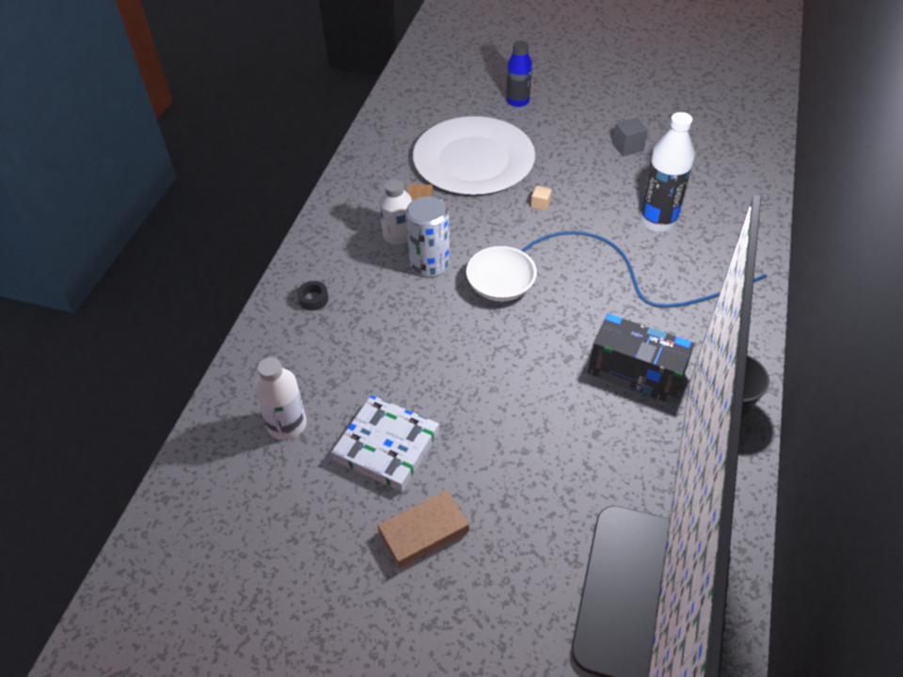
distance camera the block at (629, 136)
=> 1.54 metres
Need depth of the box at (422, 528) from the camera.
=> 1.08 metres
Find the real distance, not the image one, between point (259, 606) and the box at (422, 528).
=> 0.22 metres
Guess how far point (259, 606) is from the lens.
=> 1.04 metres
